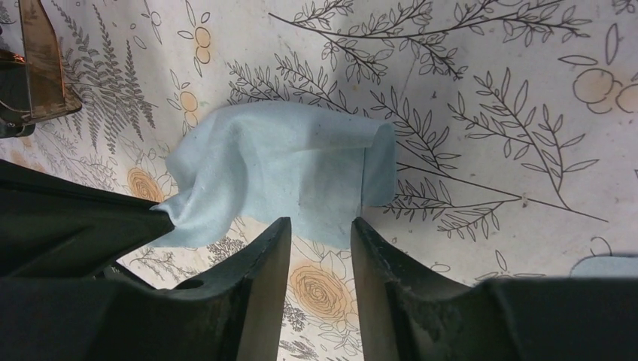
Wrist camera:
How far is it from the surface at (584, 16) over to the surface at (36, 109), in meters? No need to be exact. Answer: 0.27 m
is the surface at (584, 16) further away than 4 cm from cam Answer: yes
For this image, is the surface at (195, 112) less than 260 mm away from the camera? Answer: yes
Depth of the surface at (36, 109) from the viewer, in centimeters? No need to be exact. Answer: 20 cm
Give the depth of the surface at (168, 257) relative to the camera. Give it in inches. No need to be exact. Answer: 10 in
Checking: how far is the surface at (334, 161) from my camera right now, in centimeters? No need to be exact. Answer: 14 cm
